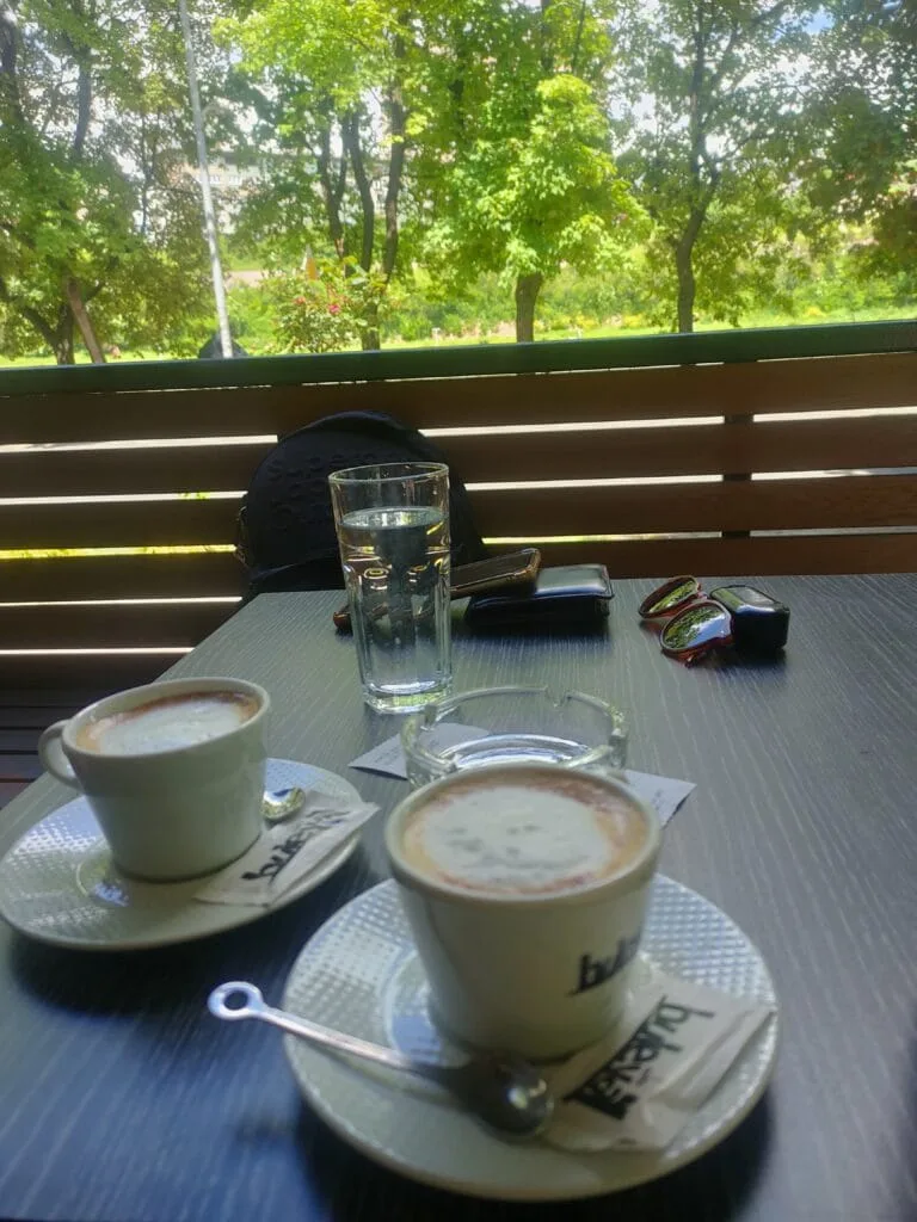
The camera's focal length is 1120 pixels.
The white saucer located at <435, 1125> is how far from the spot at <894, 1044>, in cm? Tell me briefly.
=> About 15.0 cm.
I want to know how far the paper napkin located at <453, 734> is from the white ceramic coffee cup located at <527, 943>. Measure in cm. Tell me briefly.
=> Approximately 24.1 cm.
For the log: distance between the drinking glass located at <397, 578> and the sugar packet located at <651, 1067>, in cm? Tell me briefly.
=> Straight line: 40.1 cm.
Quick one: depth of the white ceramic coffee cup located at <527, 943>, in cm? Tell me briefly.
=> Estimated at 31.5 cm.
